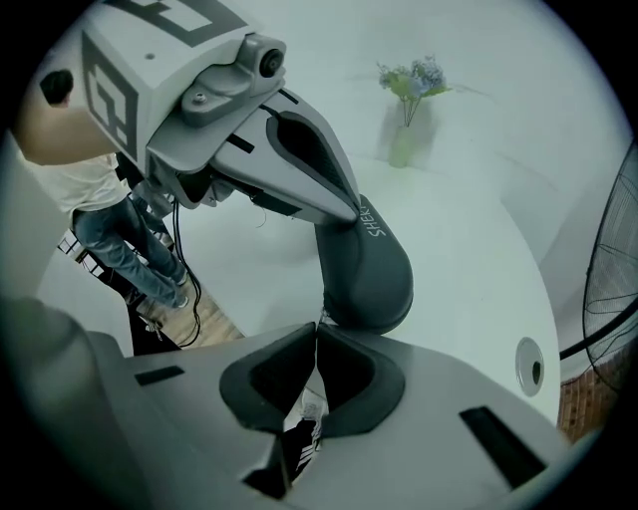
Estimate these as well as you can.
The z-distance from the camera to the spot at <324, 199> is 0.091m.
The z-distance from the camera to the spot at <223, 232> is 0.220m.
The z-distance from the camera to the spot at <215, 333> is 0.744m.
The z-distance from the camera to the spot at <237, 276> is 0.161m.
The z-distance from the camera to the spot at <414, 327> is 0.114m.
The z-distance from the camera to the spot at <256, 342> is 0.072m.
